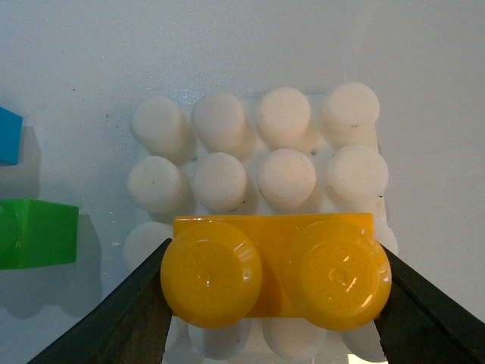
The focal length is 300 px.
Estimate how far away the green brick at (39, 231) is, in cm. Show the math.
Actual size ≈ 3.0 cm
Edge pixels: (39, 200), (39, 267)
Size in pixels = 267 - 200 = 67 px
Distance = focal length × actual size / size in pixels = 300 × 3.0 / 67 = 13.4 cm
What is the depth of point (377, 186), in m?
0.129
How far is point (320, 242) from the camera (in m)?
0.071
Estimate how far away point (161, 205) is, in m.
0.140
